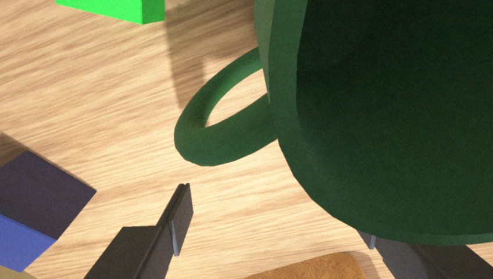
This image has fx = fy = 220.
The block @ 35,208 sits 5.9 inches from the camera.
Your fingertips get to the mug if you move the hand 1.2 inches to the right, 2.0 inches up and 1.1 inches back.
Compared with the fingertips, the block @ 35,208 sits off to the side by 6.2 inches to the left.
With respect to the fingers, the spot at 117,158 is located on the left.
The TCP must translate sideways to align with the spot at 67,81, by 4.9 inches to the left.
